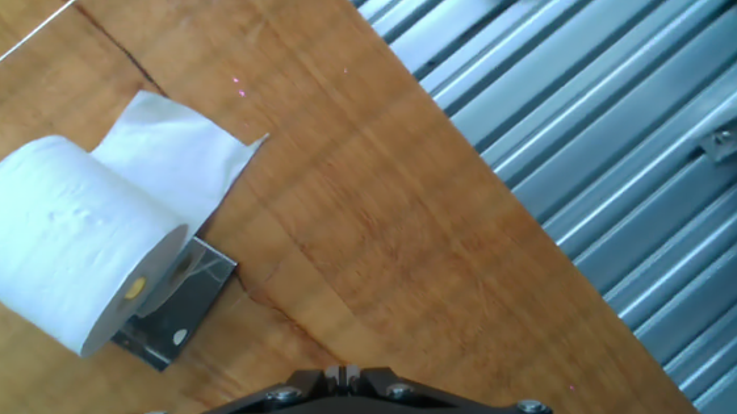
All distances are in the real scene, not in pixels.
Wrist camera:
Query: Please give distance of the spot at (49, 321) from the spot at (460, 139).
Result: Around 33.0cm.
Query: What's the range from the camera to the spot at (595, 8)?
Result: That's 51.0cm.
Query: Identify whichever of the spot at (49, 321) and the spot at (460, 139) lies farther from the camera.
Result: The spot at (460, 139) is the farther one.
Query: Let me know the depth of the spot at (78, 185).
Result: The spot at (78, 185) sits about 37.6cm away.
